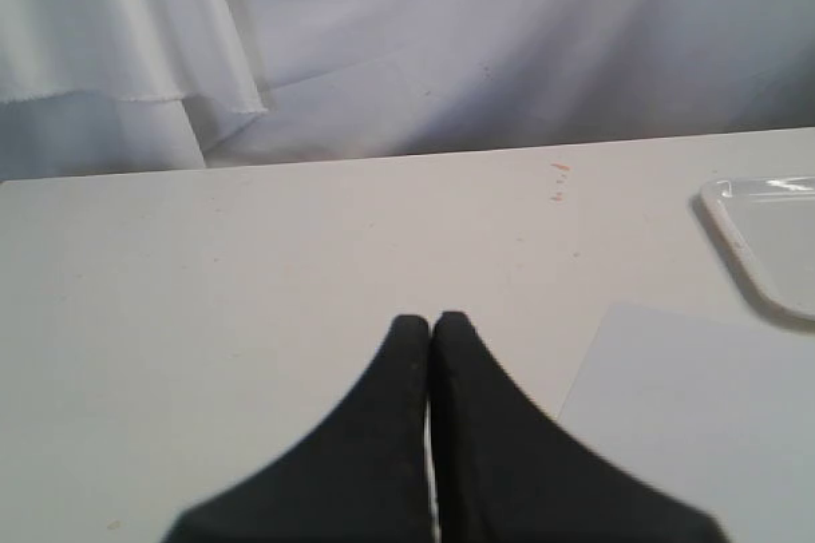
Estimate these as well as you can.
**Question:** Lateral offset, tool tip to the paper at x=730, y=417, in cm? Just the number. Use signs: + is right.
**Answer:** 16.1

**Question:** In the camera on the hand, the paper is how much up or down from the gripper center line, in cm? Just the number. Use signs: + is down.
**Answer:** 15.7

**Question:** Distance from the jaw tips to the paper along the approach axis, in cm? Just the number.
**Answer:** 19.3

